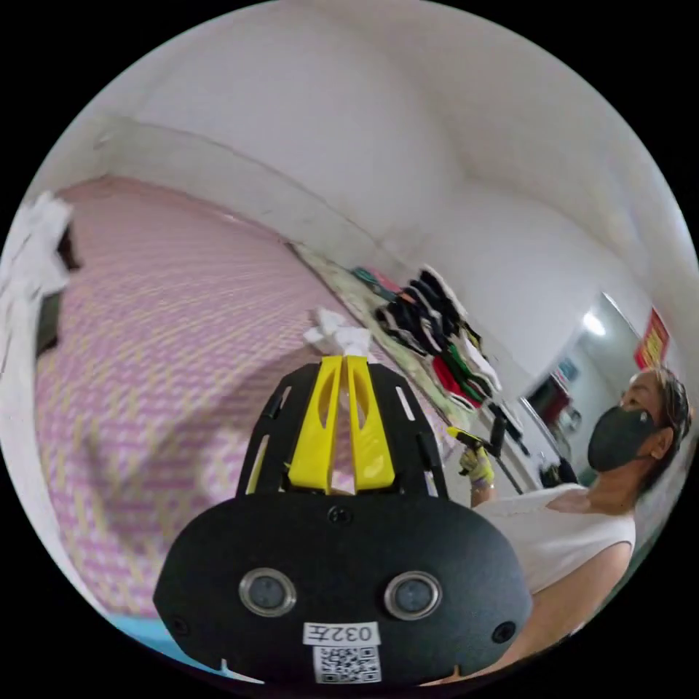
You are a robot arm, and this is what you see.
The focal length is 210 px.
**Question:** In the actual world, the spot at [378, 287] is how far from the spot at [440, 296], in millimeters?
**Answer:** It's about 921 millimeters.

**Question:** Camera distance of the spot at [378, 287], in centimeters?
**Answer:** It's 197 centimeters away.

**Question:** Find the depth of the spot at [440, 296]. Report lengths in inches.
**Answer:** 45 inches, roughly.

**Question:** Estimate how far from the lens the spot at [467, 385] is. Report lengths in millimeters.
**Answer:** It's 991 millimeters away.

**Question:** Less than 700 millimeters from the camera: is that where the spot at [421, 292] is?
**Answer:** no

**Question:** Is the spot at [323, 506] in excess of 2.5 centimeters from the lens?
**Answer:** yes

